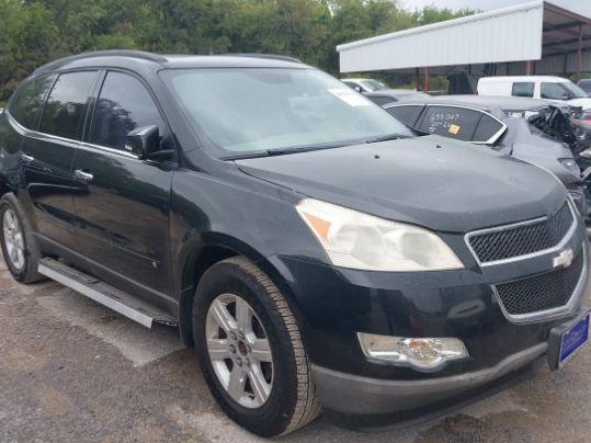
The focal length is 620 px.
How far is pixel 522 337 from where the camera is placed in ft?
8.63

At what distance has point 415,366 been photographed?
248 centimetres

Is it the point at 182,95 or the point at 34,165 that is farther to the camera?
the point at 34,165

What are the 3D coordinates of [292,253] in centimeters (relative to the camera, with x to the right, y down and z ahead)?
(-1, 14, 263)

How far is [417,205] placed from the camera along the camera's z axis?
2.66 m

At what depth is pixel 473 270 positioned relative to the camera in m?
2.53

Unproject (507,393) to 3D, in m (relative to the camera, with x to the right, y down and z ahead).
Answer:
(1.15, 0.94, 3.37)

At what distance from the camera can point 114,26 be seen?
3580cm

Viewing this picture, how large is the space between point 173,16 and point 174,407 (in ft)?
133

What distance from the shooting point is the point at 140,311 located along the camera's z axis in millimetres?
3632

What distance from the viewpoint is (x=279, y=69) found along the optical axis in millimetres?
4159

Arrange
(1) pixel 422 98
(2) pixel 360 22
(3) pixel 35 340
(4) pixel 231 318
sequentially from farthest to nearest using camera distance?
(2) pixel 360 22, (1) pixel 422 98, (3) pixel 35 340, (4) pixel 231 318

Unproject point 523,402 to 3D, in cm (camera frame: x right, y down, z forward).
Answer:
(121, 96, 328)

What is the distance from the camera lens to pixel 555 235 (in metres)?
2.89

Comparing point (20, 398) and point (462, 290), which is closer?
point (462, 290)

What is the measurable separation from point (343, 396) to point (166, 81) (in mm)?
2050

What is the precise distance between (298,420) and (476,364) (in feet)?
2.68

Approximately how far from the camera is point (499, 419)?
10.3ft

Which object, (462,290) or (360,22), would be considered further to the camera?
(360,22)

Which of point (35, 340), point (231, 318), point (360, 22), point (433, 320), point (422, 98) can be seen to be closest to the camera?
point (433, 320)

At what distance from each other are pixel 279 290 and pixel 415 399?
72 centimetres

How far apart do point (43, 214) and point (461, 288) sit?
3283 millimetres

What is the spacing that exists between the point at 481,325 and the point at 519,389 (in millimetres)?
1116
